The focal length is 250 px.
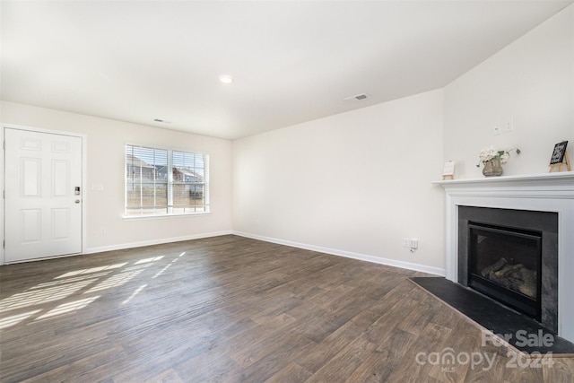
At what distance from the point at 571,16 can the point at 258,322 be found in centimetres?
350

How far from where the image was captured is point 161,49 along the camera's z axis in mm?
2393

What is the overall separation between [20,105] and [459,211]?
6541 mm

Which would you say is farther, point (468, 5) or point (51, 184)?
point (51, 184)

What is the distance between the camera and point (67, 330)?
201 cm

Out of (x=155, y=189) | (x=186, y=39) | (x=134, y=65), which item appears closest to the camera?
(x=186, y=39)

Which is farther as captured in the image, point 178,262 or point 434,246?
point 178,262

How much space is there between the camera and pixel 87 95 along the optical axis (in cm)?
351

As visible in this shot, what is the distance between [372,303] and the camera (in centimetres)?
246

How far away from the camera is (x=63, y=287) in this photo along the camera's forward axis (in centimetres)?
289

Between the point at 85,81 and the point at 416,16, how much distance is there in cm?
370

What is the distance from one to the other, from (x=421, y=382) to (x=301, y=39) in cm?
271

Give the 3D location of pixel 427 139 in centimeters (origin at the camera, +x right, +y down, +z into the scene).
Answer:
(195, -72, 341)

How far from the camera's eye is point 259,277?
3.24 metres

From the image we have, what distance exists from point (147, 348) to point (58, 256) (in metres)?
3.80

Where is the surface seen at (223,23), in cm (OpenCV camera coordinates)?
(-52, -139, 204)

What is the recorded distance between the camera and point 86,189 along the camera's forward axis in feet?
14.6

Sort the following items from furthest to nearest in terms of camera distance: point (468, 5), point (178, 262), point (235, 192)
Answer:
point (235, 192), point (178, 262), point (468, 5)

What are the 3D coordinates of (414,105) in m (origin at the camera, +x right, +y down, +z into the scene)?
(1.83, -1.23, 3.52)

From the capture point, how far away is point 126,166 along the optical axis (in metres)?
4.90

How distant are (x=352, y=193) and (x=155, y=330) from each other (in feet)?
10.8

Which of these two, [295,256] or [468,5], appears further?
[295,256]

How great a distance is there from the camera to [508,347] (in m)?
1.76
